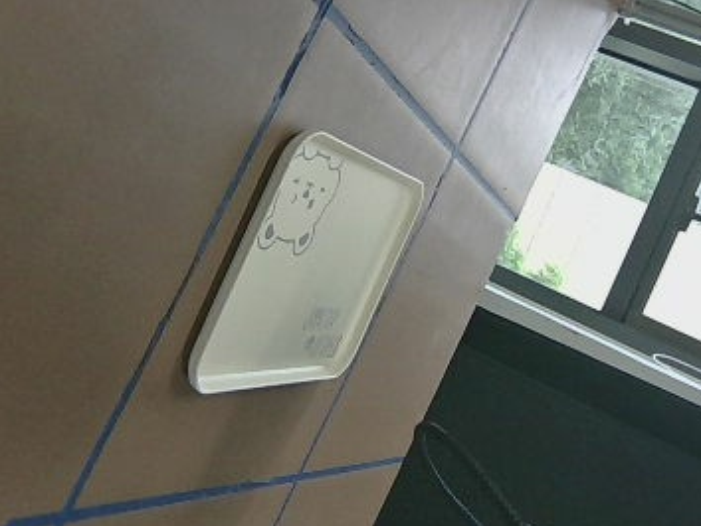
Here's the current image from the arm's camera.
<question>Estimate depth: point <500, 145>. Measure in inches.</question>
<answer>roughly 46 inches</answer>
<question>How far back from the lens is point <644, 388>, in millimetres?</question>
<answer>roughly 2087 millimetres</answer>
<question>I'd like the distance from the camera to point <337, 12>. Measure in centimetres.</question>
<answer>roughly 69 centimetres</answer>
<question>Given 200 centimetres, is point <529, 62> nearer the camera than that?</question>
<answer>yes</answer>
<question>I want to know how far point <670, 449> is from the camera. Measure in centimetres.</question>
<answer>roughly 205 centimetres</answer>
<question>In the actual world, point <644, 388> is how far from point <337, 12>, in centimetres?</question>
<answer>roughly 163 centimetres</answer>
